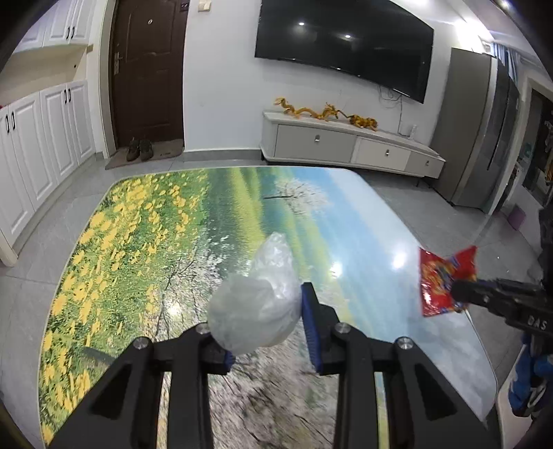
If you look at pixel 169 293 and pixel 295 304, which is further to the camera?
pixel 169 293

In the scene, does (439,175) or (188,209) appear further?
(439,175)

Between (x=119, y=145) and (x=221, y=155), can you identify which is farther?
(x=119, y=145)

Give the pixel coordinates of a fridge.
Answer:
[484,131]

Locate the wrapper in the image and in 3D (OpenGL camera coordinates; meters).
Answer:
(444, 283), at (0.158, -0.047, -0.145)

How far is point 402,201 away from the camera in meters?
1.433

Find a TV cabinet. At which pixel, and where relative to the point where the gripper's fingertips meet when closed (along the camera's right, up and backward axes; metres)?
[346,145], offset (0.516, 0.656, -1.228)

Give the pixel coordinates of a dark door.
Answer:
(149, 69)

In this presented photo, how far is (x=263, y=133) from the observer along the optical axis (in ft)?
4.645

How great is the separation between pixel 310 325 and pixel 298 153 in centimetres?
139.5

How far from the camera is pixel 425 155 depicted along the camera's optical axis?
1489mm

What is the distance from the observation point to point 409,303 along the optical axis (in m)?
0.223

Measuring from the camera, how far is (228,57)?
1059mm

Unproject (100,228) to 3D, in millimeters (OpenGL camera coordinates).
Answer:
(-287, 8, -264)

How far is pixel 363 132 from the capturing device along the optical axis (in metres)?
1.302

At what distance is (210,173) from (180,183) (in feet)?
0.224

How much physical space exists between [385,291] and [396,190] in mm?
1658

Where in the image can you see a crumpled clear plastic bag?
[258, 304]

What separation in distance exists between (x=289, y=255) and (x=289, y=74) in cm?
157.4

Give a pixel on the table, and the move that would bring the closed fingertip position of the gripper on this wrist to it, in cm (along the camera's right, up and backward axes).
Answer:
[138, 242], offset (-19.0, 2.1, -12.4)

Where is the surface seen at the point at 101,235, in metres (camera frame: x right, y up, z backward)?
(-0.273, -0.003, -0.254)

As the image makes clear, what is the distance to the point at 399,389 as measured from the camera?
0.045 m

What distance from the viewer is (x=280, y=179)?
41.9 centimetres
